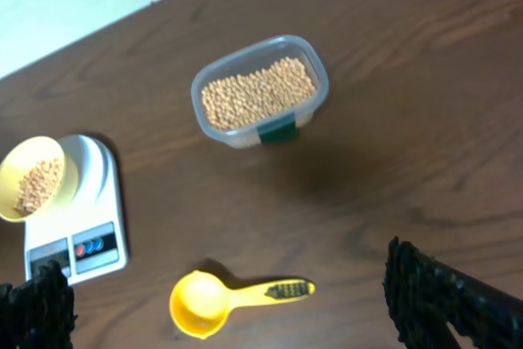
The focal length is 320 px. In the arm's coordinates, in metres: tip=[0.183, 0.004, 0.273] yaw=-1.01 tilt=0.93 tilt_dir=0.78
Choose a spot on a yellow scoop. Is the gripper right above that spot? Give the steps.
Yellow scoop: at (219, 297)
Going straight down, the gripper lands at: (290, 319)
Gap right in the image ≈ -0.074 m
Gap up in the image ≈ 0.022 m
Image right, in the arm's axes = (cos(yaw), sin(yaw)) = (cos(-1.01), sin(-1.01)) = (0.532, -0.847)
Image up, in the arm's axes = (-sin(yaw), cos(yaw)) = (0.847, 0.532)
Move = gap right × image right + gap up × image up = -0.074 × (0.532, -0.847) + 0.022 × (0.847, 0.532) = (-0.021, 0.074) m
Goal = tip + move = (0.183, 0.004) + (-0.021, 0.074) = (0.162, 0.078) m
Length of the move = √((-0.021)² + 0.074²) = 0.077 m
Lined up (within 0.02 m)? 0.077 ≥ 0.02, so no
